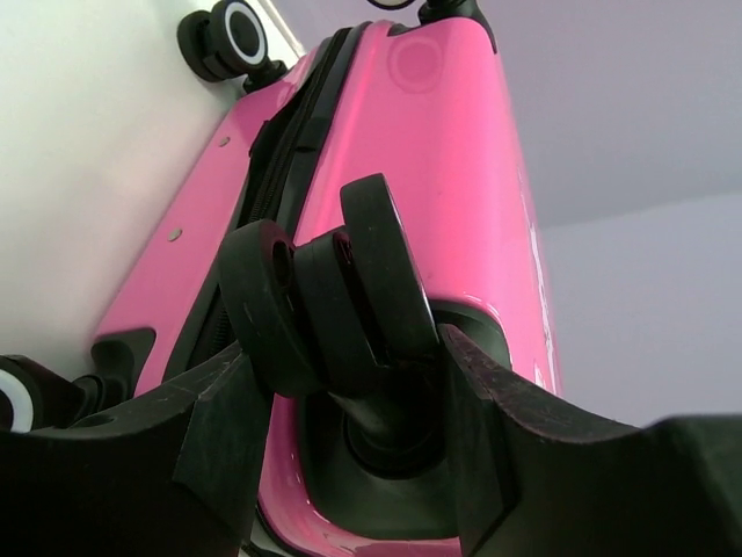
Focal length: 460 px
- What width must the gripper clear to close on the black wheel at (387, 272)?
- 1.5 cm
